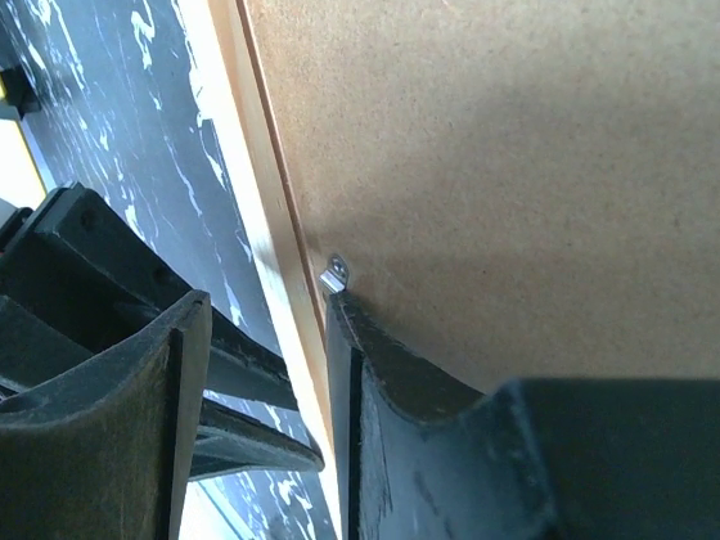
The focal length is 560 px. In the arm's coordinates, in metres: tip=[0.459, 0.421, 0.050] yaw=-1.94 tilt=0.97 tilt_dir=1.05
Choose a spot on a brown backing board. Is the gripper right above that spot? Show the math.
Brown backing board: pixel (552, 86)
Spot straight below the gripper: (323, 271)
Offset right in the image ≈ 0.046 m
Offset up in the image ≈ 0.077 m
Image right, in the arm's axes = (cos(yaw), sin(yaw)) = (cos(-1.94), sin(-1.94)) = (-0.361, -0.933)
Image up, in the arm's axes = (-sin(yaw), cos(yaw)) = (0.933, -0.361)
Move = offset right × image right + offset up × image up = 0.046 × (-0.361, -0.933) + 0.077 × (0.933, -0.361) = (0.055, -0.071) m
Goal = tip + move = (0.459, 0.421) + (0.055, -0.071) = (0.514, 0.350) m
Distance to move = √(0.055² + (-0.071)²) = 0.090 m
Lined up (within 0.02 m)? 0.090 ≥ 0.02, so no
